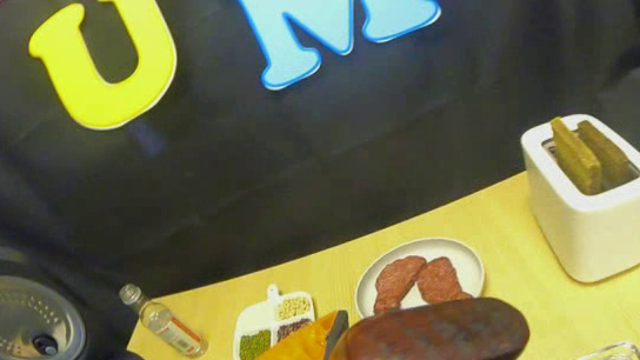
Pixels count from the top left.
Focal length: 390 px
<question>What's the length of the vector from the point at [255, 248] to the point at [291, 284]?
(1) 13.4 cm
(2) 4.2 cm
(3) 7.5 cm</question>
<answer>1</answer>
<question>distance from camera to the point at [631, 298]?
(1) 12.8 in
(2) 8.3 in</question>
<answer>1</answer>
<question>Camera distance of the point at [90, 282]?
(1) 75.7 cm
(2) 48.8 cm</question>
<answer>1</answer>
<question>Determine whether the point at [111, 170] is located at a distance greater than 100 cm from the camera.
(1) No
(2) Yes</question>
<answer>1</answer>
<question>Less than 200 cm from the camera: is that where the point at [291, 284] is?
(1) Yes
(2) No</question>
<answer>1</answer>
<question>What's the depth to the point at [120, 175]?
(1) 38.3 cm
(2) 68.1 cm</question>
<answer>2</answer>
